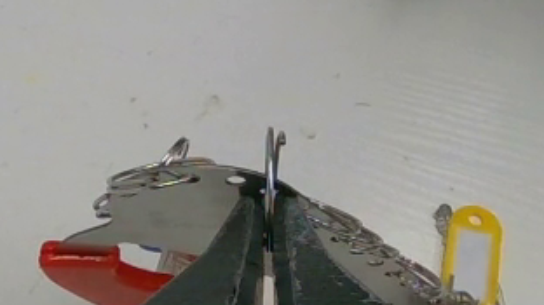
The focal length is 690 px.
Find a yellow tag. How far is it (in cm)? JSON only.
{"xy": [475, 236], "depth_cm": 28.4}
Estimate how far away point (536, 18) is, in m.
0.344
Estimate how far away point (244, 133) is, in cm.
31.7
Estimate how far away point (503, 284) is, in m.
0.273
